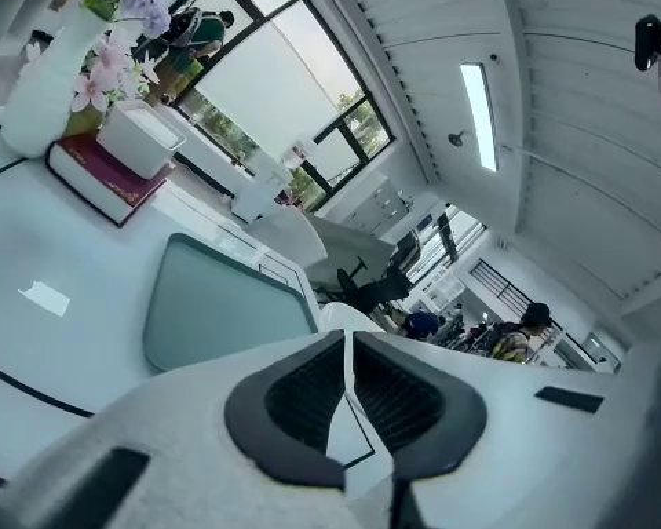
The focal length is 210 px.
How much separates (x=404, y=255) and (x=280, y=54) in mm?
4140

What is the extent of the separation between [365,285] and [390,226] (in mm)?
1338

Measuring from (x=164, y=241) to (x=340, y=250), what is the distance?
2.69 m

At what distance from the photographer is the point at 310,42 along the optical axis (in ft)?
6.01

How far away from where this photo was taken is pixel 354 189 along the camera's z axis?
3.13 m

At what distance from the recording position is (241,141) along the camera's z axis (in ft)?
8.05

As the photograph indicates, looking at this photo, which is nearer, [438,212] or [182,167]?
[182,167]

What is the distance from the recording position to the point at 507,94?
112.1 cm

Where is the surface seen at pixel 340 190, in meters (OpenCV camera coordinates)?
(0.169, -1.267, 3.422)

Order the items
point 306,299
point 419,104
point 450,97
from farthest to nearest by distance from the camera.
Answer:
point 419,104 → point 450,97 → point 306,299

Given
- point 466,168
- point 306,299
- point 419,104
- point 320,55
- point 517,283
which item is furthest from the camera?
point 517,283

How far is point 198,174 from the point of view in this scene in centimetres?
221.7

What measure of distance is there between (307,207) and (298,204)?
1.141 ft

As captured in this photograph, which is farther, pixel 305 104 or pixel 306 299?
pixel 305 104

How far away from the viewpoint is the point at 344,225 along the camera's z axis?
310.9cm

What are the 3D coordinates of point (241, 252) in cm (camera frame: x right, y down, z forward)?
(-21.9, -2.5, 49.9)

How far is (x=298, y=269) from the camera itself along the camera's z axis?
2.313 ft

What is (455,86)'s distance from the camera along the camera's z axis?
1.56 meters

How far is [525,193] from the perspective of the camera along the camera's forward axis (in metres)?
1.88

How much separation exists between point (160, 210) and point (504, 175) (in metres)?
3.20

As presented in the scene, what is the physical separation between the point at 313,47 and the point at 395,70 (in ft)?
3.98

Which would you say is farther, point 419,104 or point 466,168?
point 466,168

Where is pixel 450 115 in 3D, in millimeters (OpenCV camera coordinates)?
(1561, -1907, 2006)
